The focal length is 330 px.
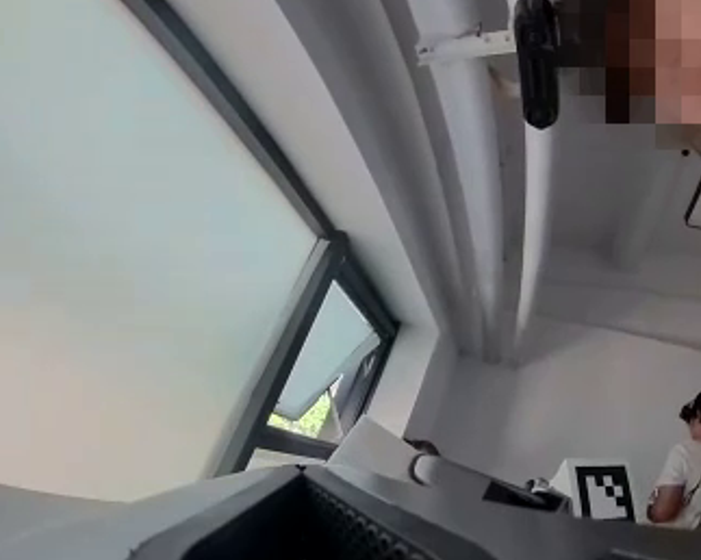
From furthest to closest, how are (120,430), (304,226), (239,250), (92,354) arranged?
(304,226) > (239,250) > (120,430) > (92,354)

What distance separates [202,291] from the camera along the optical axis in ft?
3.11

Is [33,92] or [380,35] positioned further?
[380,35]

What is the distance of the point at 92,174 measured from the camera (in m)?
0.62

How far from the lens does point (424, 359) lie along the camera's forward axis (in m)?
1.90

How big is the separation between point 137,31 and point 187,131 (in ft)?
0.99

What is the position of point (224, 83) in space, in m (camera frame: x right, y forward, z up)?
(-0.336, 0.807, 0.559)

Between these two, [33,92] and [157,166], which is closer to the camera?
[33,92]

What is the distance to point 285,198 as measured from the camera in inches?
46.77

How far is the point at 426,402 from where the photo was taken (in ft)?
6.80

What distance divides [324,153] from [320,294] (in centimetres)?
54.9

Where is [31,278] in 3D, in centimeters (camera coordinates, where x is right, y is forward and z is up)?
(-69.4, 52.4, 1.5)

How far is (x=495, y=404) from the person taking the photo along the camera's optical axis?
2.52 metres

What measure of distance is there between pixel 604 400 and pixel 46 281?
3298mm

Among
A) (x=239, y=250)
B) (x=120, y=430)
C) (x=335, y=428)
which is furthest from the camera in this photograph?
(x=335, y=428)

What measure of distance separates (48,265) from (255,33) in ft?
2.36

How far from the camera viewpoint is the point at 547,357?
2540 millimetres

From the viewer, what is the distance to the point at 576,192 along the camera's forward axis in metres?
2.42

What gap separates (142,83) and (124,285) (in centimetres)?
53.3

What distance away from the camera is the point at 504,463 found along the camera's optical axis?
226.9cm

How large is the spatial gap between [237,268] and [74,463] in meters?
0.78

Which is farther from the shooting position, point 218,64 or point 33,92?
point 218,64

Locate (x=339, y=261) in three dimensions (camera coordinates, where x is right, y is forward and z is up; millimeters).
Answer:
(-44, 1368, 78)
